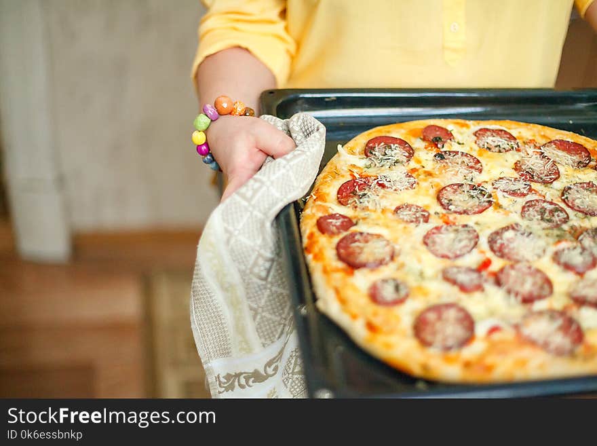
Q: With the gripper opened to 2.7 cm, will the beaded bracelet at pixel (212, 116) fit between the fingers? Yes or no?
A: No
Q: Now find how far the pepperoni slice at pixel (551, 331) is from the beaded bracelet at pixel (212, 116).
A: ~41.8 cm
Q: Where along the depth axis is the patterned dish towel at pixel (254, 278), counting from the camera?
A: ~93.9 cm
